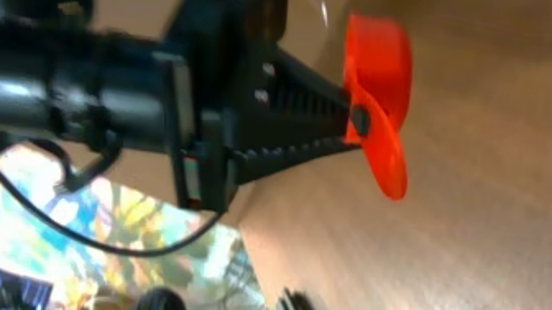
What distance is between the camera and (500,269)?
0.350m

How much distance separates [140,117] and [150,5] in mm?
648

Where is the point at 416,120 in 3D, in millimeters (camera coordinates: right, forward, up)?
(142, 533, 34)

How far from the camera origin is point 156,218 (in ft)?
7.668

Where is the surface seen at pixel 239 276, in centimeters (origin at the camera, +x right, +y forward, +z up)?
(-17.3, 253.5, -58.4)

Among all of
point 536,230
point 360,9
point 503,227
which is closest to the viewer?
point 536,230

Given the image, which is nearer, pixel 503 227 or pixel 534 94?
pixel 503 227

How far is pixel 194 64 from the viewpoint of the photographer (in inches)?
9.24

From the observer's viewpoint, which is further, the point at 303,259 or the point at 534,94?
the point at 303,259

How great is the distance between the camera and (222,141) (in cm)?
24.7

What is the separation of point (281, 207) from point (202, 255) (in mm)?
1827

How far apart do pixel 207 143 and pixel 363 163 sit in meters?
0.372

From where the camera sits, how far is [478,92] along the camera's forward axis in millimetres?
456

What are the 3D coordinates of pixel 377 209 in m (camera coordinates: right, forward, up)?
(0.103, 0.533, -0.055)

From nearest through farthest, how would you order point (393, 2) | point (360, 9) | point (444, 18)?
point (444, 18), point (393, 2), point (360, 9)

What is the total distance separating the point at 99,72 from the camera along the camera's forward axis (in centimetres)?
25.1

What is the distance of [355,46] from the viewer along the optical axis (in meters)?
0.240

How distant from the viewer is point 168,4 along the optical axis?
0.856 metres

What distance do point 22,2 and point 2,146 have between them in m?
0.079

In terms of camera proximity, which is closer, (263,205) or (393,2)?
(393,2)

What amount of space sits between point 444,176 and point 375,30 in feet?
0.794

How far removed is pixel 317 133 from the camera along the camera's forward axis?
25.5 cm

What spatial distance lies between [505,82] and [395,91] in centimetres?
23.7
